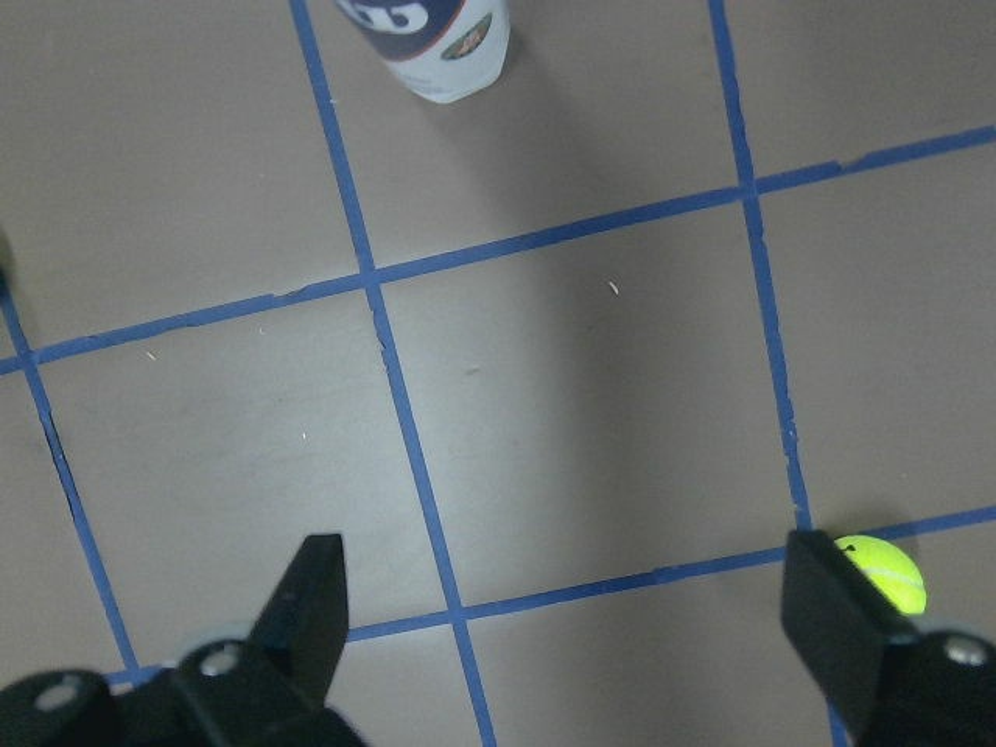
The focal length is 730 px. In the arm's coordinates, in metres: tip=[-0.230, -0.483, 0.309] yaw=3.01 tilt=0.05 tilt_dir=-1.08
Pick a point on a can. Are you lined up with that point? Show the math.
Can: pixel (444, 47)
Where the gripper would land: (555, 353)
Error right in the picture ≈ -0.050 m
Error up in the picture ≈ 0.157 m
Picture right, in the arm's axes = (cos(yaw), sin(yaw)) = (cos(3.01), sin(3.01)) = (-0.991, 0.131)
Picture up, in the arm's axes = (-sin(yaw), cos(yaw)) = (-0.131, -0.991)
Move = error right × picture right + error up × picture up = -0.050 × (-0.991, 0.131) + 0.157 × (-0.131, -0.991) = (0.029, -0.162) m
Target = tip + move = (-0.230, -0.483) + (0.029, -0.162) = (-0.201, -0.645) m
Length of the move = √(0.029² + (-0.162)²) = 0.165 m
Lined up (within 0.02 m)? 0.165 ≥ 0.02, so no
